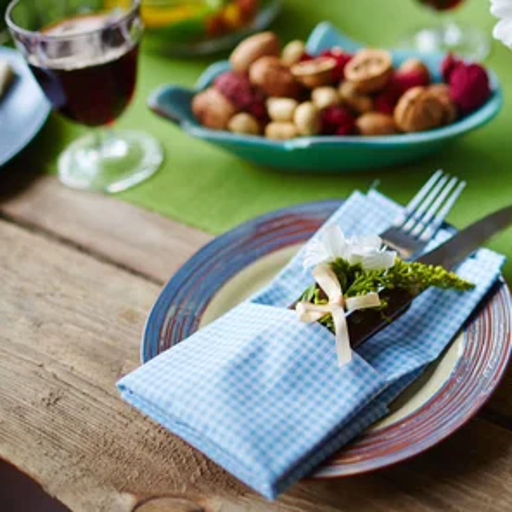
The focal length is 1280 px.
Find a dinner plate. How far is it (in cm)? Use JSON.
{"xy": [412, 409], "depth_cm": 72.5}
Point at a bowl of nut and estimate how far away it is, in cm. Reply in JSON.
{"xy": [329, 102], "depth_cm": 93.8}
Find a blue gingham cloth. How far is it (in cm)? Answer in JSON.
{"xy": [294, 369], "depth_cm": 71.3}
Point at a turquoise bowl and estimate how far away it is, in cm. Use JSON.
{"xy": [322, 147], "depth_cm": 91.0}
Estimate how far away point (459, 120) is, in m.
0.949
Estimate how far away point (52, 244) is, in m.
0.887
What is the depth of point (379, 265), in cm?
75.2
